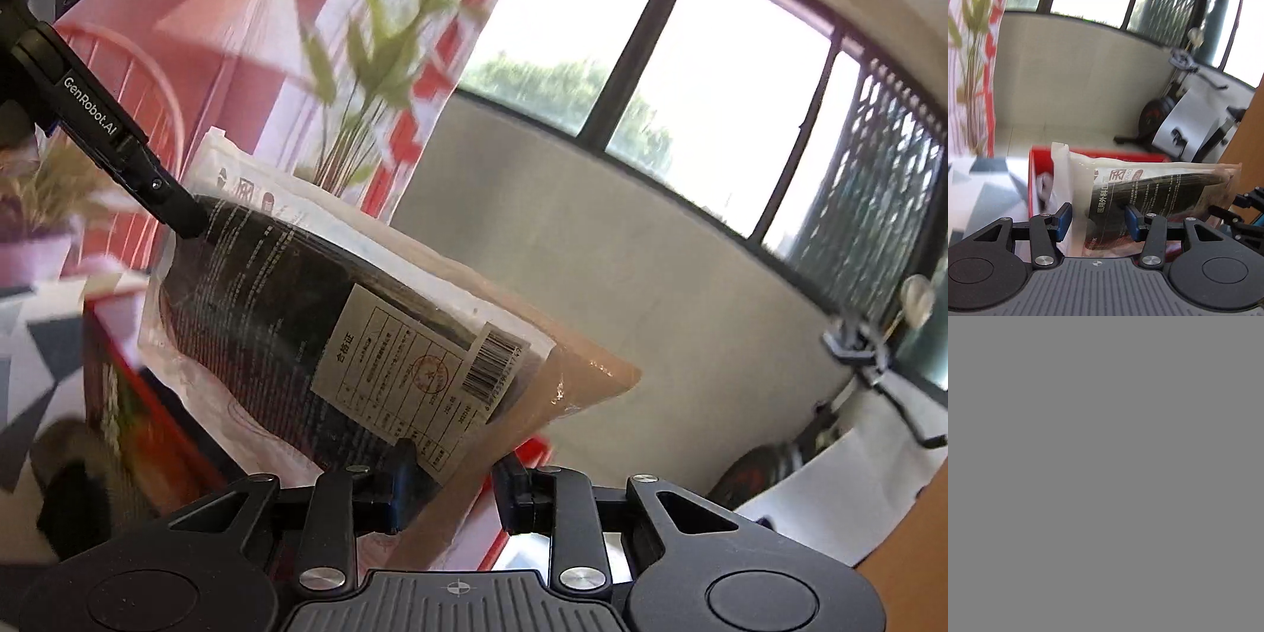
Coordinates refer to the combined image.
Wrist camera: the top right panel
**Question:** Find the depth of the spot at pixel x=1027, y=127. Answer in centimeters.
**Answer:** Around 159.6 centimeters.

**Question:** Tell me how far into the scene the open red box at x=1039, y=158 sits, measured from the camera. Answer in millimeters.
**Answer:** That's 312 millimeters.

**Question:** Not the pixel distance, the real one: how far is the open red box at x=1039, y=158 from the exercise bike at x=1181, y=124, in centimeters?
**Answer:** 121.5 centimeters or so.

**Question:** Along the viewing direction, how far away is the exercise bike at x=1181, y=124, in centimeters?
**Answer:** 127.8 centimeters, roughly.

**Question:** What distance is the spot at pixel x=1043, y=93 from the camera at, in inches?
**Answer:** Around 57.5 inches.

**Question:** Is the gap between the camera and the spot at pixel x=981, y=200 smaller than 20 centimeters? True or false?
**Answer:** false

